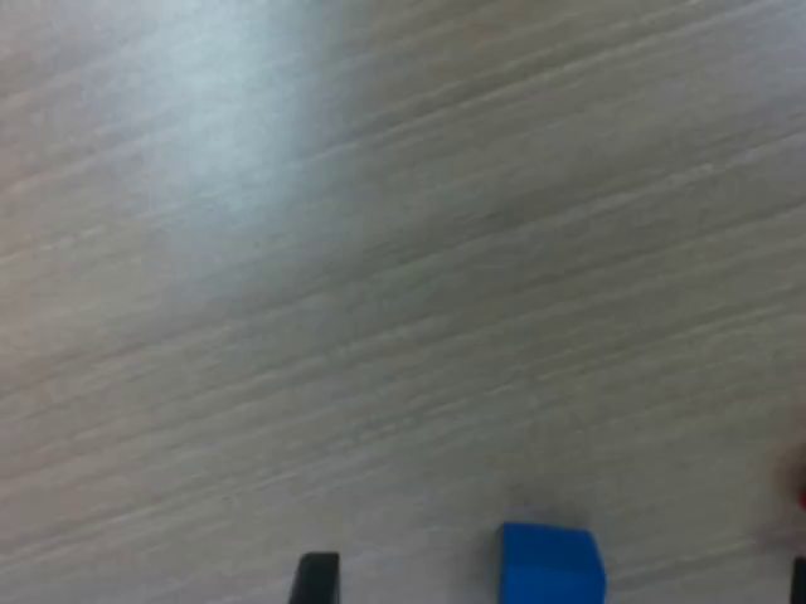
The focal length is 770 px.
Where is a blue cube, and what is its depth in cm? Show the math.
Position in the image: (549, 563)
Endpoints: (501, 563), (601, 563)
Apparent span = 601 − 501 = 100 px
Physical span ≈ 2.6 cm
Distance = focal length × physical span ÷ apparent span = 770 × 2.6 ÷ 100 = 20.0 cm
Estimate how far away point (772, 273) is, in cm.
20.8
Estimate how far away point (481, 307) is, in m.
0.216
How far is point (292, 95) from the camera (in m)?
0.213
